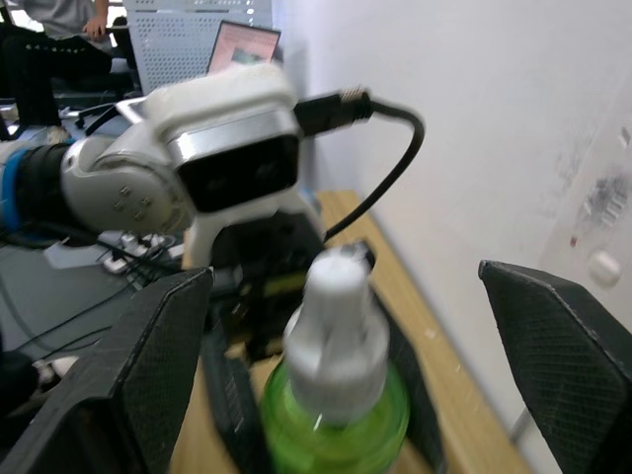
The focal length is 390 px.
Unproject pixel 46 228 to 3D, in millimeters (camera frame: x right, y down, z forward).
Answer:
(-169, -6, 241)

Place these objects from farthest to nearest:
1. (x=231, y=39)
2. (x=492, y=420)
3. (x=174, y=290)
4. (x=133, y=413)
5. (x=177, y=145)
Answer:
(x=231, y=39), (x=492, y=420), (x=177, y=145), (x=174, y=290), (x=133, y=413)

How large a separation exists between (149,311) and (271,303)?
81mm

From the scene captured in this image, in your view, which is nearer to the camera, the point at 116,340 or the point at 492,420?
the point at 116,340

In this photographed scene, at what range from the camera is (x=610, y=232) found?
0.246 metres

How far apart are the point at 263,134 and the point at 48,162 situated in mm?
181

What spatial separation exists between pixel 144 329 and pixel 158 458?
2.4 centimetres

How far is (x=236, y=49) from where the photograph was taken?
94.1 centimetres

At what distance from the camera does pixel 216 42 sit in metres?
0.959

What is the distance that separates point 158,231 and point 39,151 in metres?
0.091

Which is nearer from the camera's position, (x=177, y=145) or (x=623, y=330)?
(x=623, y=330)

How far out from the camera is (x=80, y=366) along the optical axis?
0.061 m

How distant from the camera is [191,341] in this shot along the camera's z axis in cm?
8.6

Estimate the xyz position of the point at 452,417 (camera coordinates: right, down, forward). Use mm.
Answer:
(133, 174, 372)

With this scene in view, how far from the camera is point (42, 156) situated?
0.769ft

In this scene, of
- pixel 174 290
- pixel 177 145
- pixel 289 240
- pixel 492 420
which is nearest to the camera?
pixel 174 290

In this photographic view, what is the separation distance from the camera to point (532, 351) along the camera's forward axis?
0.080 m

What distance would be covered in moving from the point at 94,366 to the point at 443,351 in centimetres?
42.7

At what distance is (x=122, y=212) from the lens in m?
0.227

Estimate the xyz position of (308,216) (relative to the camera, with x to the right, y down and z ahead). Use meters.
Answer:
(-0.003, -0.009, 0.166)

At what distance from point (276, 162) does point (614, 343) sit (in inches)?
4.08

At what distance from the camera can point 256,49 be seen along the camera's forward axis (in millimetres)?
924

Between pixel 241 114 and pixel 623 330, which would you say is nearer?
pixel 623 330
